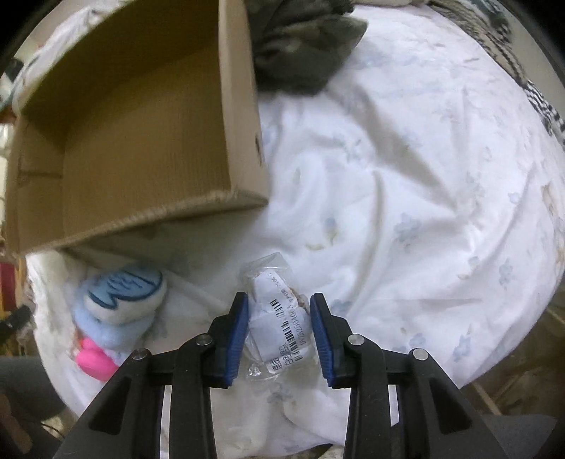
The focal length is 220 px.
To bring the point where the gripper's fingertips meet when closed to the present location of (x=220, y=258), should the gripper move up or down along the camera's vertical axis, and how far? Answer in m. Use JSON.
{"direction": "up", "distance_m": 0.026}

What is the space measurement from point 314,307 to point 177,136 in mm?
172

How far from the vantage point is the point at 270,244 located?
0.500 ft

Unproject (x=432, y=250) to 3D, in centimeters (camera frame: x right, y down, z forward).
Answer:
(11.3, 0.4, 13.4)

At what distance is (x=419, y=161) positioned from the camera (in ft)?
0.467

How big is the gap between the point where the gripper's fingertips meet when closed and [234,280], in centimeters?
4.2

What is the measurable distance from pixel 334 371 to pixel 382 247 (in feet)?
0.316

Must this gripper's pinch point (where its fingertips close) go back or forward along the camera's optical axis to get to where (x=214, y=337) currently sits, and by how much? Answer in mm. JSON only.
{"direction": "back", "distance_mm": 49}

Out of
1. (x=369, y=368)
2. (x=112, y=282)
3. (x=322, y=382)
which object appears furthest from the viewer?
(x=322, y=382)

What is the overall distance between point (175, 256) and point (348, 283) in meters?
0.131

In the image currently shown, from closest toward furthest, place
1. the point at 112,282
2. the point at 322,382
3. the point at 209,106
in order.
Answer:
the point at 112,282
the point at 322,382
the point at 209,106

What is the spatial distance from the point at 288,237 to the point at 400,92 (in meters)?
0.189

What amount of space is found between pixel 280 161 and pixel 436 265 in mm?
145

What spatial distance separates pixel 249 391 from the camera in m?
0.133

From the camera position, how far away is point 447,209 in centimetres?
13.3

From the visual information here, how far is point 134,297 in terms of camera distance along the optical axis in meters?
0.111

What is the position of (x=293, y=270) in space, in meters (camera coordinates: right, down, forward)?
(0.009, 0.018, 0.148)

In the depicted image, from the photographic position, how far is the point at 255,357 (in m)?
0.109

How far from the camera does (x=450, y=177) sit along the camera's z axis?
13.6 centimetres

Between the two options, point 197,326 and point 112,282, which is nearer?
point 112,282

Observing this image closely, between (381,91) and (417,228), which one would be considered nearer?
(417,228)

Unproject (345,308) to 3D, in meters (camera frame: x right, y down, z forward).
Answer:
(0.044, 0.043, 0.139)

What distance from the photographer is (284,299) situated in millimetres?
117

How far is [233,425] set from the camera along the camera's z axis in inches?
5.01

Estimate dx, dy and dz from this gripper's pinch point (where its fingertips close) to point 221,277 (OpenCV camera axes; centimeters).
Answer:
(-4.4, -1.3, 2.2)

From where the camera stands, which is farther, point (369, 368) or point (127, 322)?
point (127, 322)

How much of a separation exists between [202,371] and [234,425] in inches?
4.81
